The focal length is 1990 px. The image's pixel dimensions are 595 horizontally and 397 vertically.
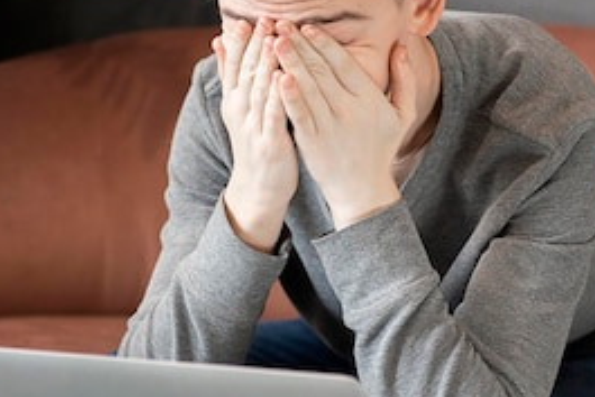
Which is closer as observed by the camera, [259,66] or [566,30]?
[259,66]

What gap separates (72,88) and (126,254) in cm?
26

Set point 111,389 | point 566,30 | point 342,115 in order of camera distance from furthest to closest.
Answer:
point 566,30 → point 342,115 → point 111,389

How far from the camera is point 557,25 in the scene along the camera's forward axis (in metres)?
2.67

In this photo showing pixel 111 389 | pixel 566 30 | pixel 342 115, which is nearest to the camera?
pixel 111 389

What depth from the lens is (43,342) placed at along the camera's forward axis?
8.02 feet

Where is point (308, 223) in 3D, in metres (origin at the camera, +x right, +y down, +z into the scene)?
(0.01, 0.02, 1.83)

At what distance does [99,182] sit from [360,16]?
1104 mm

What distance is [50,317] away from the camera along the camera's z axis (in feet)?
8.58

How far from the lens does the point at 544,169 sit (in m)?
1.73

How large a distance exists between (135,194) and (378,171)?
109cm

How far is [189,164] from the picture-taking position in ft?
6.11

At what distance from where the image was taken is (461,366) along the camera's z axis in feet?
5.18

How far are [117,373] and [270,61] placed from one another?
16.5 inches

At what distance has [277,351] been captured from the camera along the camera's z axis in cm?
206

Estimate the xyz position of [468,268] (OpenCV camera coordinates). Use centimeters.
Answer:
(15, 6, 178)

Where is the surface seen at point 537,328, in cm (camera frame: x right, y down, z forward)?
(20, 11, 166)

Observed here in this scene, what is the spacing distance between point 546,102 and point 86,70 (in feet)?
3.67

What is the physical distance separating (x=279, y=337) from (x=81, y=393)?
0.80 metres

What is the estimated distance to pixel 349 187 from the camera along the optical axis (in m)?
1.62

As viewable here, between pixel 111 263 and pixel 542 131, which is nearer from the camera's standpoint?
pixel 542 131

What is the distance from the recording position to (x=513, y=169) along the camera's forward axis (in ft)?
5.83

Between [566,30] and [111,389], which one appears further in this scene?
[566,30]
